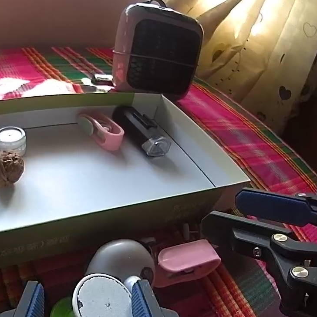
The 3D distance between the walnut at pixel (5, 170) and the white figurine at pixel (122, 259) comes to 4 inches.
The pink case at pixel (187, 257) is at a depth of 6 inches.
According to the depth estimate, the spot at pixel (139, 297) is 4 inches from the camera.
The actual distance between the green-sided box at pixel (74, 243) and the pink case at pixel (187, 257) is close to 3 inches.
